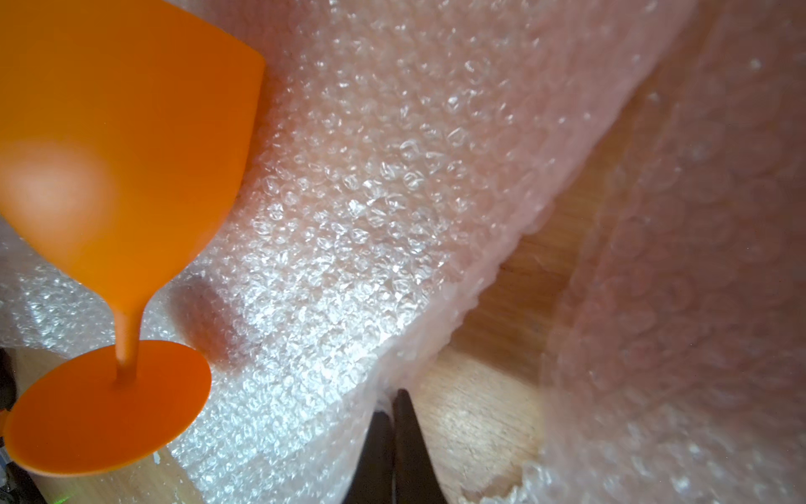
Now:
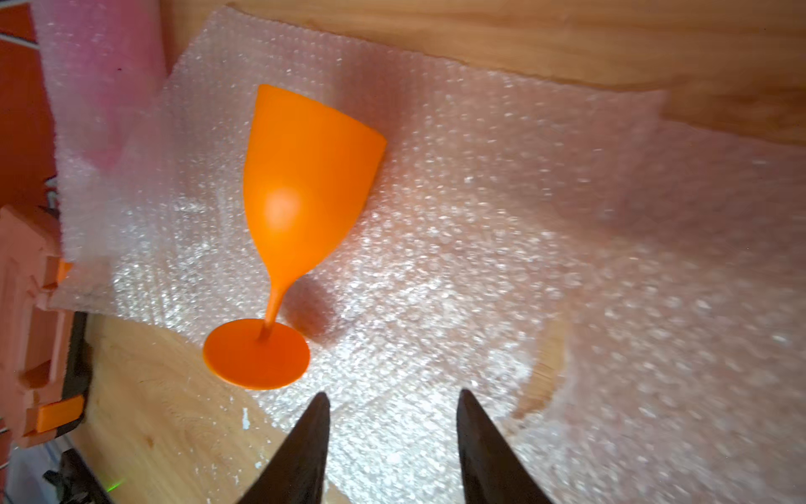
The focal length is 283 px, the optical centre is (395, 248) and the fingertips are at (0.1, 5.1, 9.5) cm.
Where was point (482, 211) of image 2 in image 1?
[431, 169]
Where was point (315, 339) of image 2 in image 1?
[219, 366]
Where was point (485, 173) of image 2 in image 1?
[432, 96]
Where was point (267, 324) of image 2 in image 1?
[122, 362]
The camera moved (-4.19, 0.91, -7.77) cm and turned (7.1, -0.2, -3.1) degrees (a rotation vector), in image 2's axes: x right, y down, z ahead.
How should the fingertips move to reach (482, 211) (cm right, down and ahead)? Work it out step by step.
Same point in image 1: (431, 169)
Lens distortion: small
Corrected for the turn = (431, 169) rotated by (-7.1, 0.2, 3.1) degrees = (434, 208)
Shift in x = 434 - 482 = -48 px
Pixels from centre = 434 - 395 = 39 px
Depth = (focal length * move right - pixels from centre * move ahead) / shift = (283 * (-4.19) - 39 * (-7.77)) / (-48) = (-1185.77 - (-303.03)) / (-48) = -882.74 / (-48) = 18.4 cm
Right of the camera ≈ 5.7 cm
Down from the camera ≈ -2.2 cm
Offset = (right, down, depth) - fingertips = (5.7, -2.2, 18.4) - (0.1, 5.1, 9.5) = (5.6, -7.3, 8.9) cm
Would the fingertips close on that exact spot? no
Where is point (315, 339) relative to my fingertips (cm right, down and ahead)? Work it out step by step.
Same point in image 1: (219, 366)
Lens distortion: small
Corrected for the turn = (219, 366) rotated by (-7.1, 0.2, 3.1) degrees = (202, 399)
Shift in x = 202 - 315 = -113 px
Pixels from centre = 202 - 395 = -193 px
Depth = (focal length * move right - pixels from centre * move ahead) / shift = (283 * (-4.19) - (-193) * (-7.77)) / (-113) = (-1185.77 - 1499.61) / (-113) = -2685.38 / (-113) = 23.8 cm
Right of the camera ≈ -6.8 cm
Down from the camera ≈ 7.2 cm
Offset = (right, down, depth) - fingertips = (-6.8, 7.2, 23.8) - (0.1, 5.1, 9.5) = (-6.9, 2.1, 14.3) cm
Would the fingertips close on that exact spot? no
